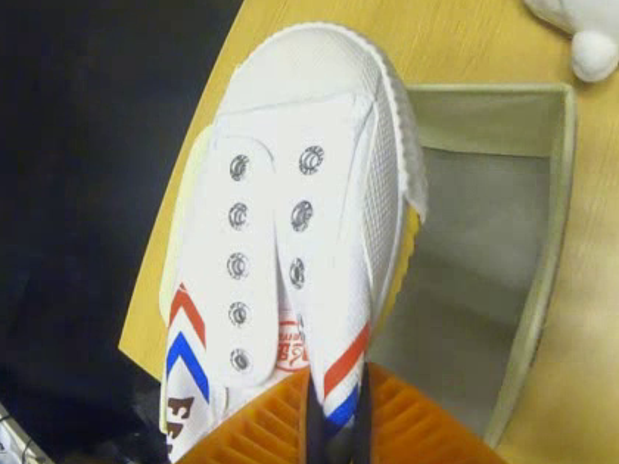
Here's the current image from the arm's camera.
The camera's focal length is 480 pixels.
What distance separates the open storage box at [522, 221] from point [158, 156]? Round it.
0.70 metres

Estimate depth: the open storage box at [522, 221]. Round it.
0.32 metres

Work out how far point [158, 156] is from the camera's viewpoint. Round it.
0.86 metres

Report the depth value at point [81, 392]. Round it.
0.92 metres

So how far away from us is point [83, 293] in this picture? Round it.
0.83 metres

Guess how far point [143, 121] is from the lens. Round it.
0.80 metres

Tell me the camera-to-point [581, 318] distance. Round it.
0.31 metres

